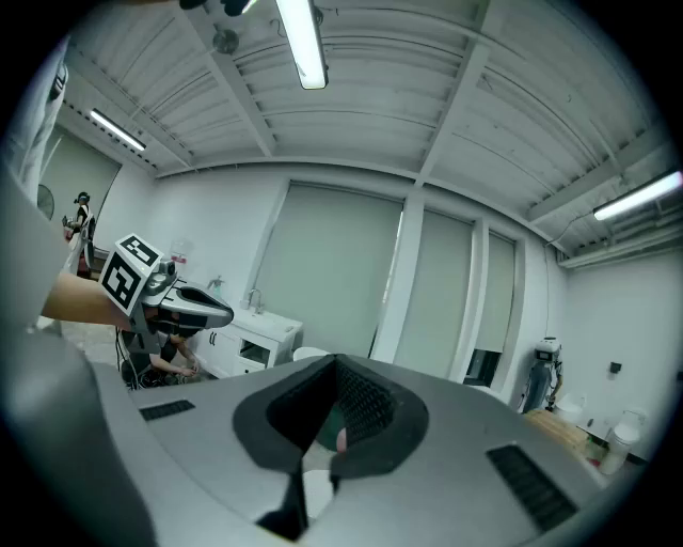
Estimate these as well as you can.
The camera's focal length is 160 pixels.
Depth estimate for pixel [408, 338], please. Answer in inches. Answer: 64.1 inches
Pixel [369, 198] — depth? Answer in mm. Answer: 1869 millimetres
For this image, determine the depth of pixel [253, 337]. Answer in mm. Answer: 1142 millimetres
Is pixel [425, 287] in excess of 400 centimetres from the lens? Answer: Nope
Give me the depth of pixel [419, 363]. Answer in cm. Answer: 157.6 centimetres
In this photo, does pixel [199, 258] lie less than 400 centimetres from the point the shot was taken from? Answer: Yep
